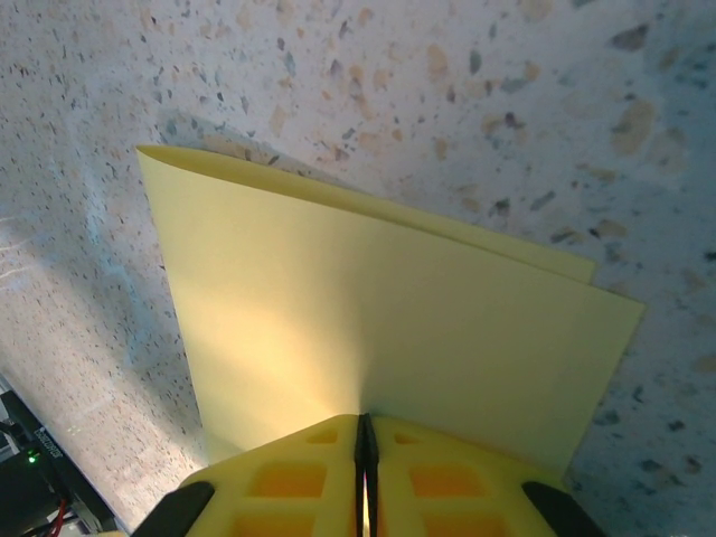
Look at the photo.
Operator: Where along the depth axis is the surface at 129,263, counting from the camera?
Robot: About 13.9 cm
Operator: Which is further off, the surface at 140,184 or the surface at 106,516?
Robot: The surface at 106,516
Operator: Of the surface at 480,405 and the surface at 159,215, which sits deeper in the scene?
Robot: The surface at 159,215
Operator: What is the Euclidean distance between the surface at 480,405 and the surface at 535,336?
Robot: About 1.7 cm
